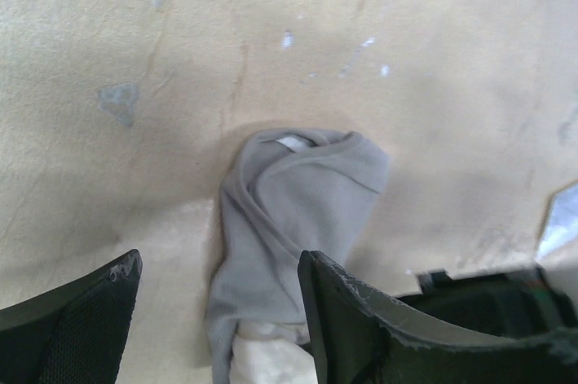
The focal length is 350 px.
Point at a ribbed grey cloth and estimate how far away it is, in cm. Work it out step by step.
Location: (305, 182)
Edge pixels: (212, 351), (334, 131)
Size in the image = sqrt((334 - 212)**2 + (351 - 131)**2) = 252 px
True size ~ 14.1 cm
Depth = focal length * true size / size in the image = 350 * 14.1 / 252 = 19.6 cm
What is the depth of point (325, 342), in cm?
12.5
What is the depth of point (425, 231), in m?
0.28
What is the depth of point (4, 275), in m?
0.14
